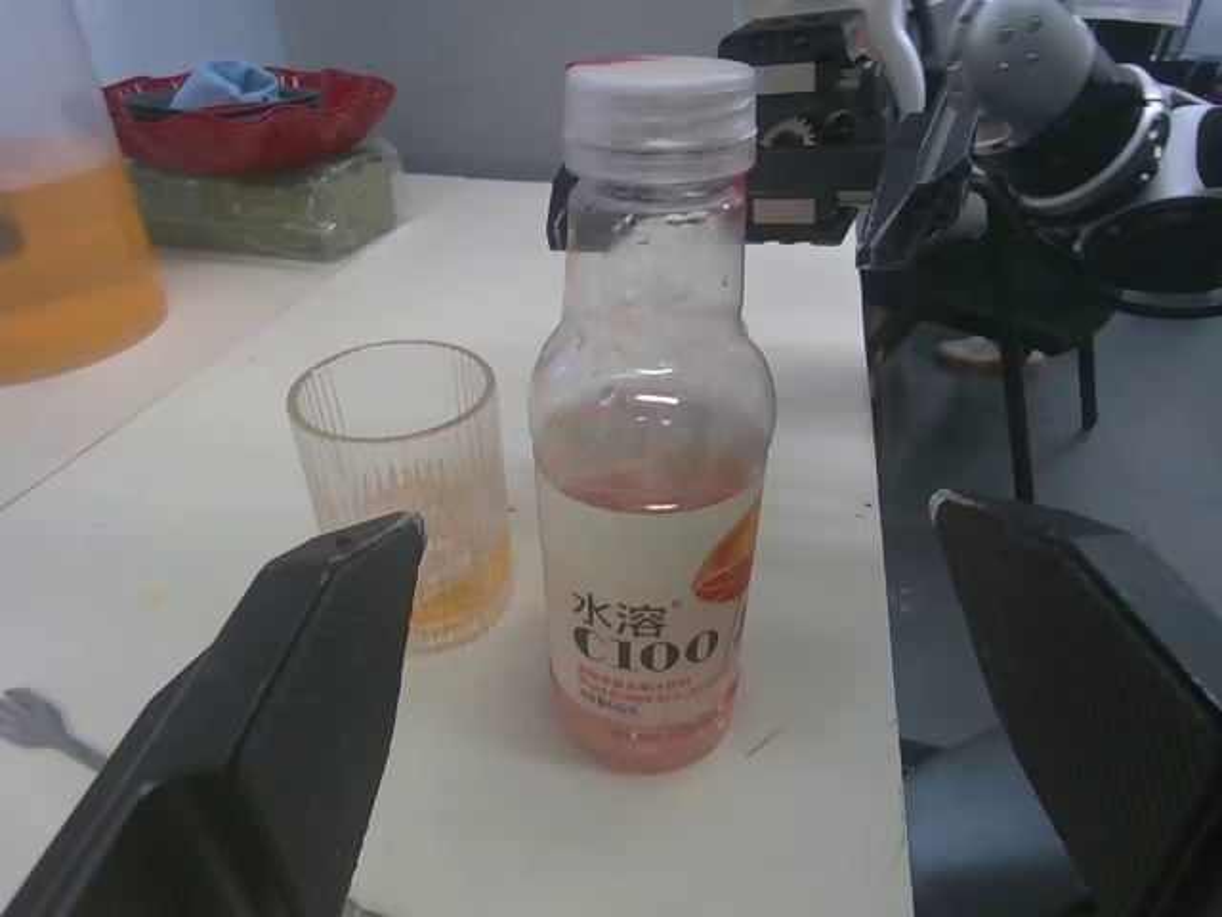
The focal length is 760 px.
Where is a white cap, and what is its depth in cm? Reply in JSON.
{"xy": [646, 119], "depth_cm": 14.1}
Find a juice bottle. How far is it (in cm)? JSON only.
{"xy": [652, 386], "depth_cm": 17.2}
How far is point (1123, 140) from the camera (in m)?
0.30
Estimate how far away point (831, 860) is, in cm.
21.1
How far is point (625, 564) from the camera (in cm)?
18.8
